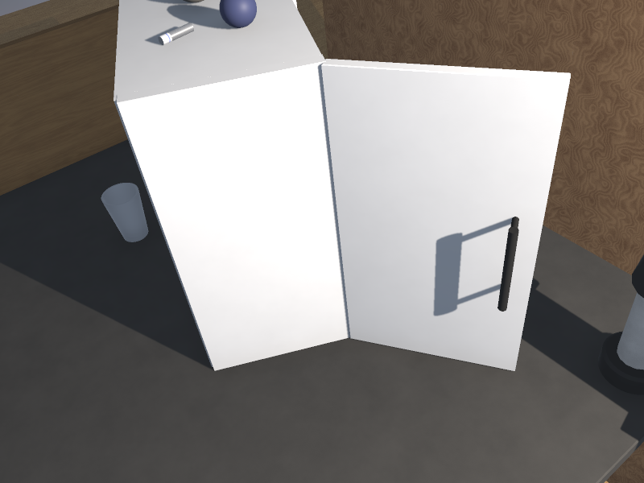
I'd like the distance from the camera to the cup at pixel x=127, y=211.
a: 1963 mm
b: 1090 mm
-> b
Can you estimate how far the battery at pixel x=175, y=34 is from the cup at pixel x=127, y=211?
a: 124 mm
b: 466 mm
c: 64 mm
d: 240 mm
-> b
Judge whether the battery at pixel x=175, y=34 lies more than 900 mm away from the camera.
a: Yes
b: No
-> b
Tell me the distance from the viewpoint to the point at x=218, y=361.
a: 3377 mm
b: 1740 mm
c: 897 mm
d: 6554 mm
-> c
So how far away from us is the point at x=528, y=314 in this picture?
a: 3007 mm
b: 928 mm
c: 1670 mm
d: 515 mm
-> b
Between the point at x=562, y=154 and the point at x=200, y=243, what's closest to the camera?
a: the point at x=200, y=243
b: the point at x=562, y=154
-> a
Camera distance of the point at x=318, y=324?
a: 1277 mm
b: 894 mm
-> b
